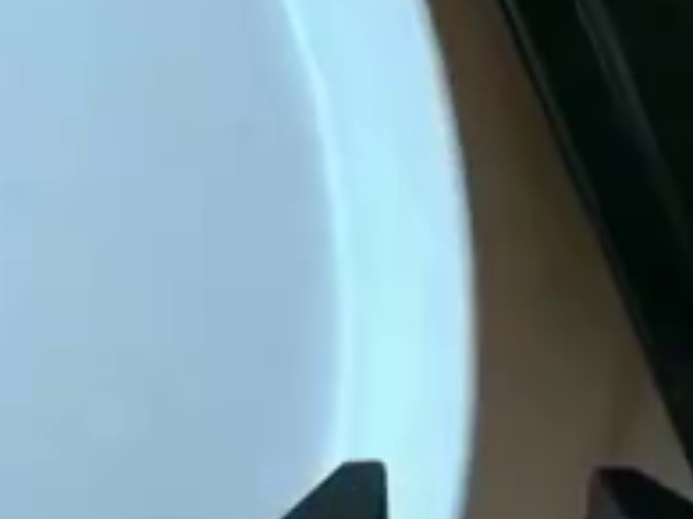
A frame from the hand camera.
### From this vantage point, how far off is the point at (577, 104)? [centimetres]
13.8 cm.

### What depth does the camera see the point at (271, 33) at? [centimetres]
14.1 cm.

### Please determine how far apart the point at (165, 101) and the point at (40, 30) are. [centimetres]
1.8 cm.

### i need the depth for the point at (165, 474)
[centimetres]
15.3 cm.

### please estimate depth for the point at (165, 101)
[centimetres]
14.5 cm.

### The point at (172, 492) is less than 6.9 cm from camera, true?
No.

